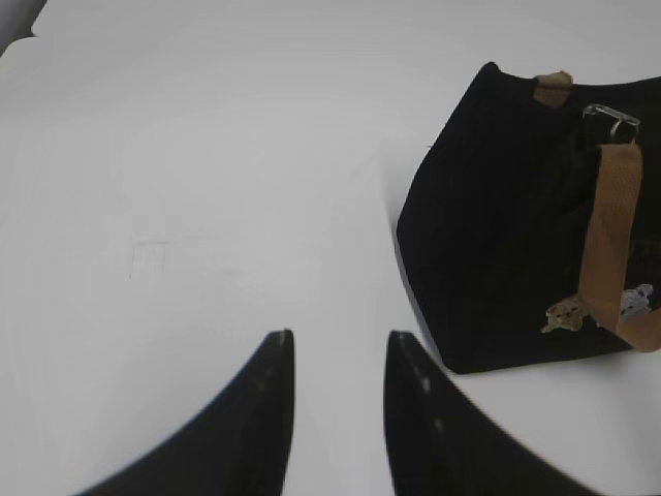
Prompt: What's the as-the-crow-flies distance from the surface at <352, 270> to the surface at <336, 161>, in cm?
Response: The distance of the surface at <352, 270> from the surface at <336, 161> is about 9.8 cm.

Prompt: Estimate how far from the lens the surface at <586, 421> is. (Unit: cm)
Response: The estimated depth of the surface at <586, 421> from the camera is 26.1 cm.

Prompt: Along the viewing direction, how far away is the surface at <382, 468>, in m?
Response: The estimated depth of the surface at <382, 468> from the camera is 0.239 m.

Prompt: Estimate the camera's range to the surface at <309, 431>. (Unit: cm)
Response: The surface at <309, 431> lies at roughly 24.7 cm from the camera.

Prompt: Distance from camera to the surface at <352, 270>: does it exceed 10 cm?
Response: yes

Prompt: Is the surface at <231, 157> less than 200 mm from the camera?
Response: no

